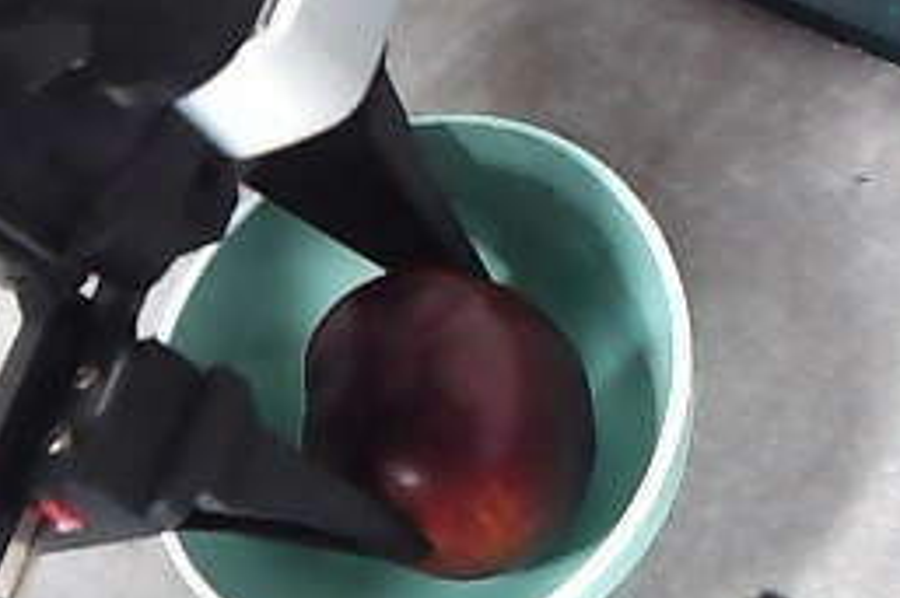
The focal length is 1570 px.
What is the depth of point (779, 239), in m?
0.352
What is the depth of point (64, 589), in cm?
39.9
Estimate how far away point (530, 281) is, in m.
0.354
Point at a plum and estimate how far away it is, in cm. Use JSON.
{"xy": [450, 400], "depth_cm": 29.1}
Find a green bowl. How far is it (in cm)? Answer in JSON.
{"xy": [565, 232], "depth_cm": 33.7}
